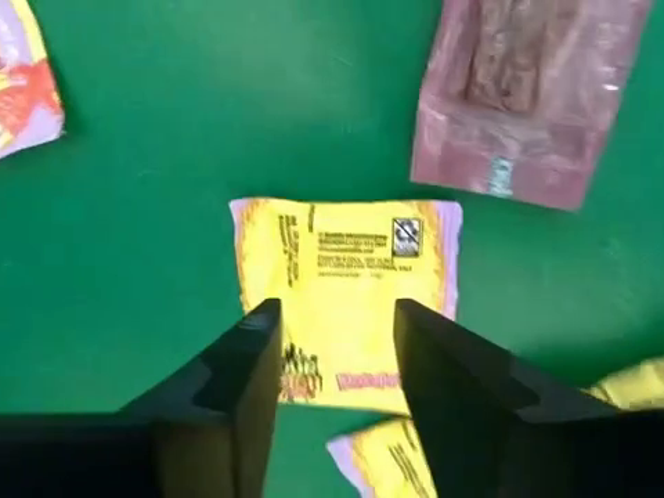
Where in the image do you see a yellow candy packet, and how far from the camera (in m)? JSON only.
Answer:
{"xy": [343, 296], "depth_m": 0.165}

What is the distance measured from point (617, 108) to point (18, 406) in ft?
0.930

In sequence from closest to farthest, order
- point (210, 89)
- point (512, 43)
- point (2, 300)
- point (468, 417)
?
point (468, 417)
point (512, 43)
point (210, 89)
point (2, 300)

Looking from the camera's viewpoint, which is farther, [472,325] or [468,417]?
[472,325]

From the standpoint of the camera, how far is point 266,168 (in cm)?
16.1

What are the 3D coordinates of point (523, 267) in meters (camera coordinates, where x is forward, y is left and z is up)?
(0.158, -0.066, -0.006)

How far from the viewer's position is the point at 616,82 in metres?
0.133

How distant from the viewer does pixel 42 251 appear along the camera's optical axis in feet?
0.612

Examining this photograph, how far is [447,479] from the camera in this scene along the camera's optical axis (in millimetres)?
81

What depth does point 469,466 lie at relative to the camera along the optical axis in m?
0.073

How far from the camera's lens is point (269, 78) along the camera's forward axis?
15.1 centimetres

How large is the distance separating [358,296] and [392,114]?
2.52 inches

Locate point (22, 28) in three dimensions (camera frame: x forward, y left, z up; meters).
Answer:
(0.152, 0.110, 0.079)

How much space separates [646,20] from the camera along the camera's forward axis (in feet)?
0.419

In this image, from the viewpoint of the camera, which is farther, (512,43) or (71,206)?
(71,206)

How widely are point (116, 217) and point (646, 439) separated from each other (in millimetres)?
179

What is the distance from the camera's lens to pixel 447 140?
0.146 meters

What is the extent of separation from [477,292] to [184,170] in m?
0.116
